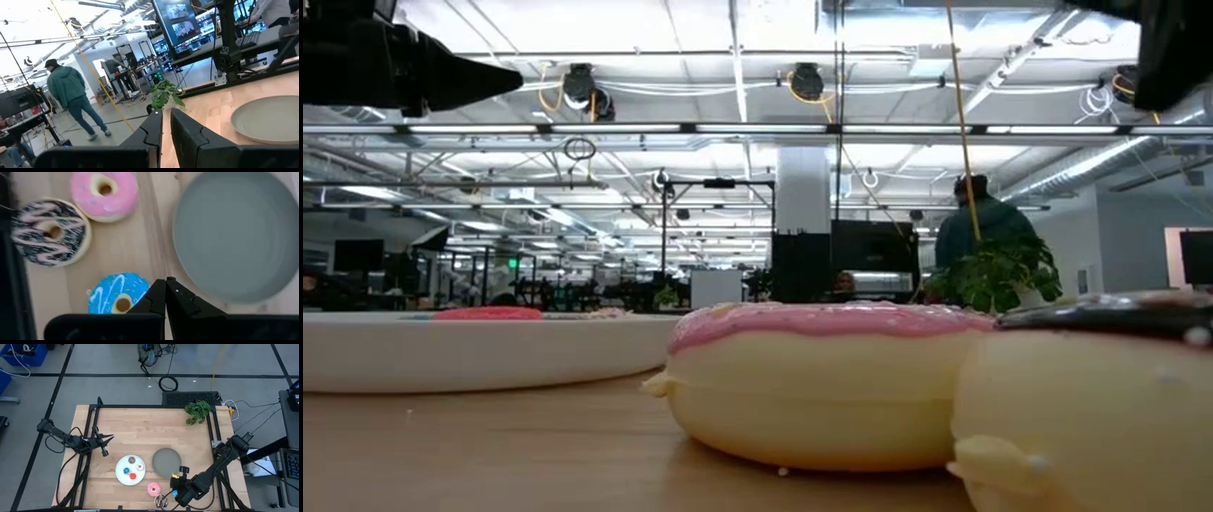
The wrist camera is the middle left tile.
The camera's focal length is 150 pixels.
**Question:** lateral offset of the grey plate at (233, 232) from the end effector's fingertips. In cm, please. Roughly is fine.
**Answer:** 12 centimetres right.

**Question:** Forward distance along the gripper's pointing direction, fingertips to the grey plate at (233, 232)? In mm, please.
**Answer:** Approx. 139 millimetres.

